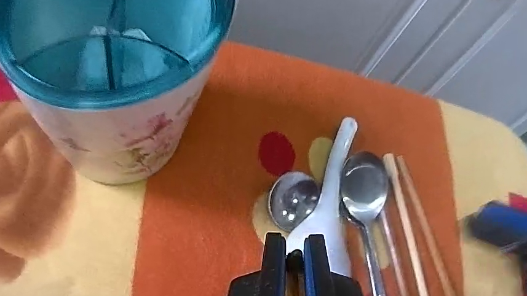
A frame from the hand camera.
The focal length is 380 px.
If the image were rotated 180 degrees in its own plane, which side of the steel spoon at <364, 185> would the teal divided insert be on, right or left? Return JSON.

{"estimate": "right"}

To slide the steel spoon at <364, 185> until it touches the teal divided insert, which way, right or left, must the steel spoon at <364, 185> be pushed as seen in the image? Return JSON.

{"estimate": "left"}

